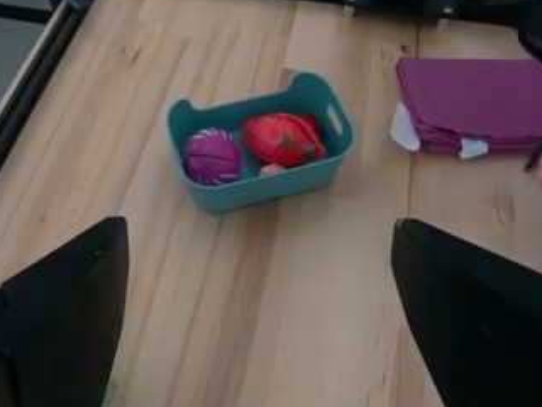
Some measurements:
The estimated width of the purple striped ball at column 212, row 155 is 5.0 cm.
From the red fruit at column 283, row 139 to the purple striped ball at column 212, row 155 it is 6.5 cm.
